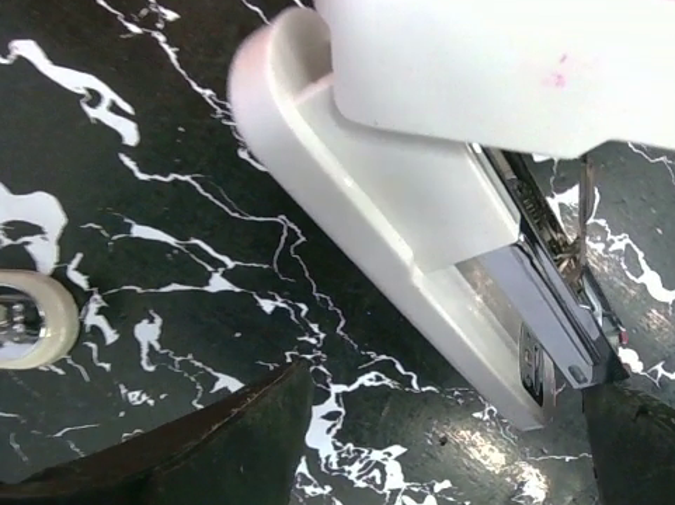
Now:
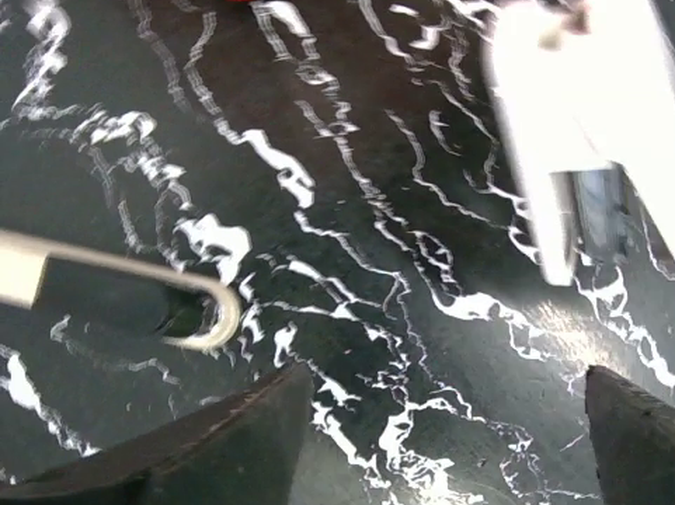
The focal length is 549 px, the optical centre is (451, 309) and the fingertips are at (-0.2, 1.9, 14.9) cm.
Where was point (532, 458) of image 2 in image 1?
[505, 423]
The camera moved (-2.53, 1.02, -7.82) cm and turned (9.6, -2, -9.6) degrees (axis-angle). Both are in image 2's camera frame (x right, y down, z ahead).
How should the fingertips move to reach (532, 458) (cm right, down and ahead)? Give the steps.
Same point in image 1: (505, 423)
Lens distortion: small
Without the rotation = (505, 423) rotated by (-9.6, 2, 9.6) degrees = (499, 533)
Shift in y = 533 - 458 = 75 px
Pixels from centre = 533 - 309 = 224 px
Depth = (focal length · move down - pixels from centre · move ahead) / shift = (549 · 1.02 - 224 · (-7.82)) / 75 = (559.98 - (-1751.68)) / 75 = 2311.66 / 75 = 30.8 cm
Right of the camera = (x - centre x) · depth / focal length = (532 - 451) · 30.8 / 549 = 4.5 cm
Down from the camera = (y - centre y) · depth / focal length = (458 - 309) · 30.8 / 549 = 8.4 cm
Offset = (right, down, depth) - fingertips = (4.5, 8.4, 30.8) - (-0.2, 1.9, 14.9) = (4.7, 6.5, 15.9) cm
If I closed now, would that point be between the fingertips? no
